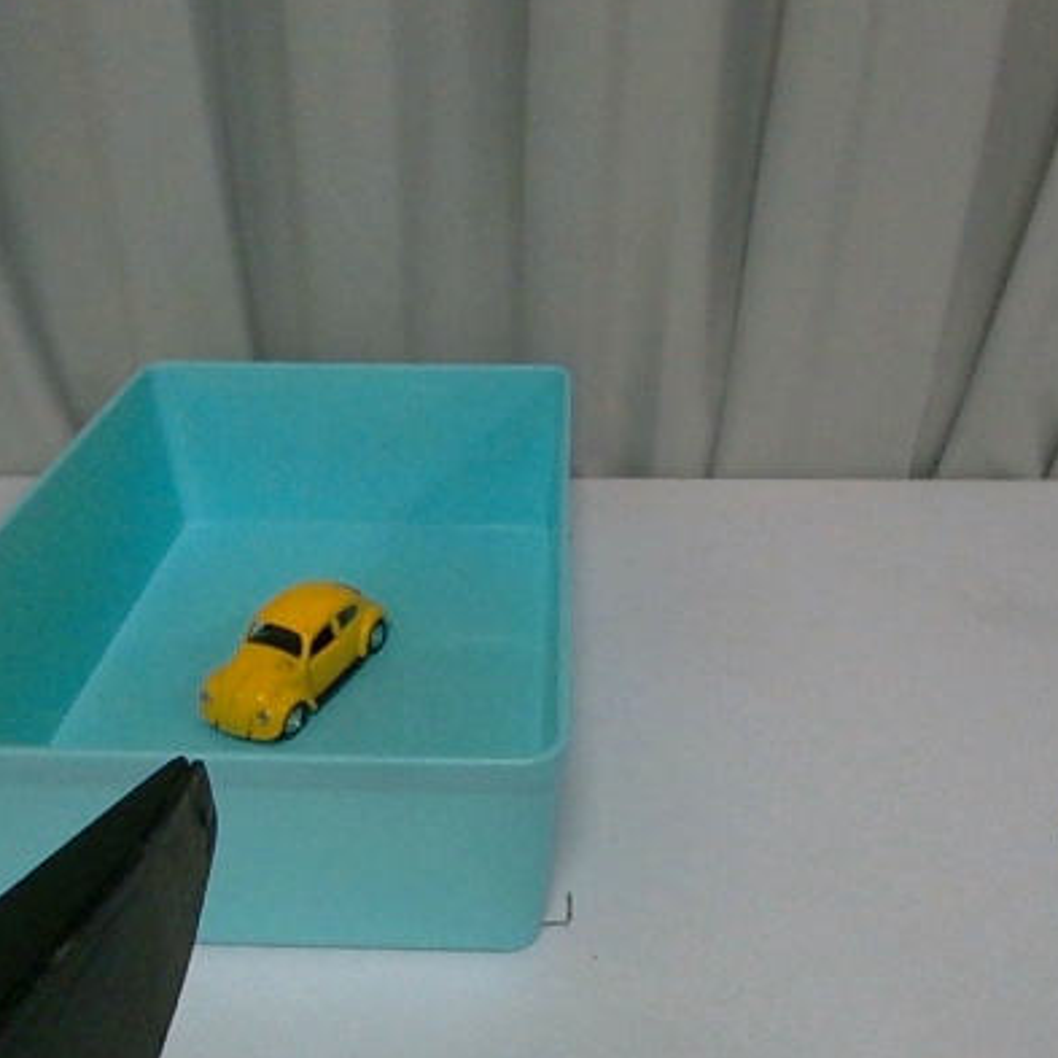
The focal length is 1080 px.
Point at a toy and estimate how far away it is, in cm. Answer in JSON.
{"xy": [313, 633], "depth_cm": 46.5}
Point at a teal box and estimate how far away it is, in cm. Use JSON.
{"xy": [230, 483], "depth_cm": 61.4}
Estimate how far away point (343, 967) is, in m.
0.379
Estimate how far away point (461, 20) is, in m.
0.518
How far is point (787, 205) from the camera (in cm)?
55.5
